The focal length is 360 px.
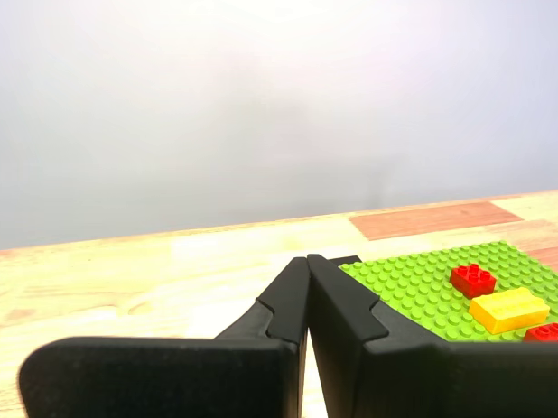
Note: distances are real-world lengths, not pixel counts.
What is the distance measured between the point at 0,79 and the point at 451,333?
102.4 cm

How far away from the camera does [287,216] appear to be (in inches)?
45.69

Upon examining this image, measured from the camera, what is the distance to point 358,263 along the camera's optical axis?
43.9 cm

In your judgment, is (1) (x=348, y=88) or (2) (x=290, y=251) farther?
(1) (x=348, y=88)

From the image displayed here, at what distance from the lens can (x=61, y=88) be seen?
84.4cm

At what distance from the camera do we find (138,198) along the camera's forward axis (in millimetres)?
1000

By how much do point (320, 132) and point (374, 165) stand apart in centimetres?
23.1

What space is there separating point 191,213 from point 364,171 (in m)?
0.572

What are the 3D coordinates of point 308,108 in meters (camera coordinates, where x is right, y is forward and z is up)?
(0.086, 1.038, 0.293)

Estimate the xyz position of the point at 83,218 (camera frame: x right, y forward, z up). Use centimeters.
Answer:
(-54.7, 97.9, -2.8)

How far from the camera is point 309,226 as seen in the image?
534mm

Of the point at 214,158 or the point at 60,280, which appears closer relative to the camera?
the point at 60,280

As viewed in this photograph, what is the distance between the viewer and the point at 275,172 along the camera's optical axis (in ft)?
3.576

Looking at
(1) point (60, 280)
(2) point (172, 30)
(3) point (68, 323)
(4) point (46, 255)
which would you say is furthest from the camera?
(2) point (172, 30)

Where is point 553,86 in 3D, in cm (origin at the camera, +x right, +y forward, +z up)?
(96.2, 124.4, 43.0)

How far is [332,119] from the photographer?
3.519 ft

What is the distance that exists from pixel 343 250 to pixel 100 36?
0.774 metres

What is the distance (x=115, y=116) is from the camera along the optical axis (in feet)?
2.956

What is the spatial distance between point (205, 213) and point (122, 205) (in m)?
0.236

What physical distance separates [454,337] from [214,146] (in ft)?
2.669

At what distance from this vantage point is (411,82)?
109.5 centimetres

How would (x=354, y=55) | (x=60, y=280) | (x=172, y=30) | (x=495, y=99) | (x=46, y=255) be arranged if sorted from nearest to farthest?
(x=60, y=280), (x=46, y=255), (x=172, y=30), (x=354, y=55), (x=495, y=99)

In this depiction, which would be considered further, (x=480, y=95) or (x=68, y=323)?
(x=480, y=95)
